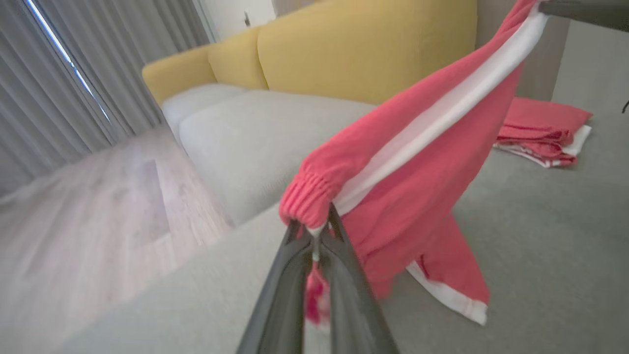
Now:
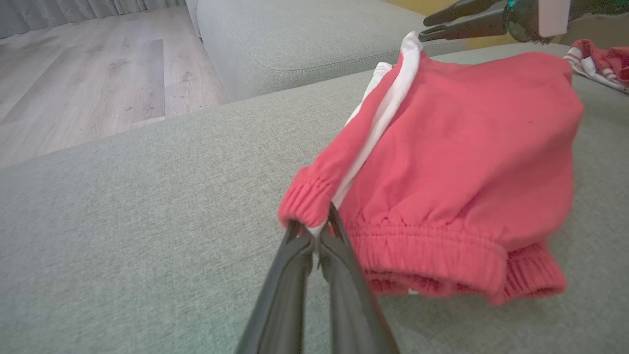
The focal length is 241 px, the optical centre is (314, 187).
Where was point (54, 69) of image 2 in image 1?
[64, 212]
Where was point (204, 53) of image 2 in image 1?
[192, 163]
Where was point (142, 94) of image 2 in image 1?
[146, 217]
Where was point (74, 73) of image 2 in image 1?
[82, 211]
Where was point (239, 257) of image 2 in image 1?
out of view
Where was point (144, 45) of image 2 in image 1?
[139, 169]
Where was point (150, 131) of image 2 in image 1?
[170, 286]
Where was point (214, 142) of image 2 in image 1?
[217, 289]
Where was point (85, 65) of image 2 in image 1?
[91, 201]
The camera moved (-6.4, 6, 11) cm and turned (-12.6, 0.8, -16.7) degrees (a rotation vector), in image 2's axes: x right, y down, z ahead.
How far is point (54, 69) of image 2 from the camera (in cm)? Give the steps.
Same point in image 1: (64, 212)
Lens distortion: too large to triangulate
Depth: about 138.7 cm
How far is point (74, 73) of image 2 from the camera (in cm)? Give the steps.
Same point in image 1: (82, 211)
Lens distortion: too large to triangulate
Depth: about 133.0 cm
